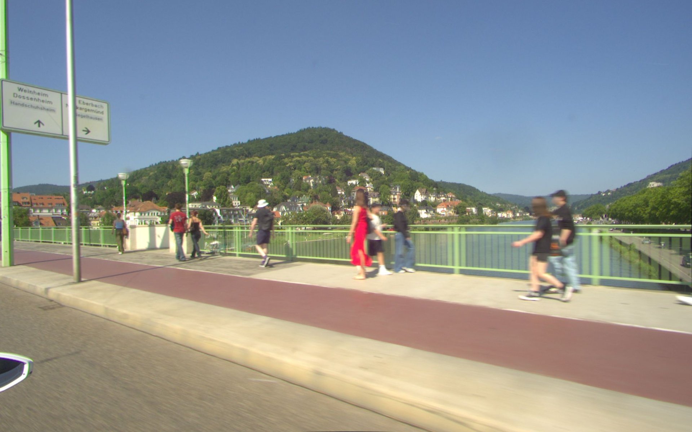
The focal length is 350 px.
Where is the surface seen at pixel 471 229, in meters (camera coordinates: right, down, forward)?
(2.71, 0.14, 7.68)

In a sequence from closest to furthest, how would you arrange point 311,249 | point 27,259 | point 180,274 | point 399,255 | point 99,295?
point 99,295, point 399,255, point 180,274, point 311,249, point 27,259

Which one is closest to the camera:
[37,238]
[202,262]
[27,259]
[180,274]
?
[180,274]

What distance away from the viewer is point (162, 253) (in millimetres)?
13980

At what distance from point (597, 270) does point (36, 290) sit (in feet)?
37.9

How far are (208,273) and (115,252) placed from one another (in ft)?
27.7

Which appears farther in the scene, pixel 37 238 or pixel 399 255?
pixel 37 238

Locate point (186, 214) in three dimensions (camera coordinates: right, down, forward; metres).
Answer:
(-5.26, -0.25, 11.63)

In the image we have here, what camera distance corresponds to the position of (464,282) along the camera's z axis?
23.1 ft

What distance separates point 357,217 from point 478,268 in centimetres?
277

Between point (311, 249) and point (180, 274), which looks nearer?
point (180, 274)

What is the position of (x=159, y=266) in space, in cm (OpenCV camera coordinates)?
(-540, 123, 1019)

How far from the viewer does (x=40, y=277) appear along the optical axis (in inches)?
352

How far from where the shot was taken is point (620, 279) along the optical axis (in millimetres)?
6100

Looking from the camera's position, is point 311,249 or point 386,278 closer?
point 386,278

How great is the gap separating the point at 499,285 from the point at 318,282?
11.5 ft

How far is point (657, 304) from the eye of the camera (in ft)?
16.9

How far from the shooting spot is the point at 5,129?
37.1 ft

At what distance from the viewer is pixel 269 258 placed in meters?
9.29

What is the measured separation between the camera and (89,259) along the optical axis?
41.2 feet

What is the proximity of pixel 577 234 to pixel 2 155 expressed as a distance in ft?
53.1

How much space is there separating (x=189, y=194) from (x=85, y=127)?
13.8 ft

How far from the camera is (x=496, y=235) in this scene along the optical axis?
731 cm
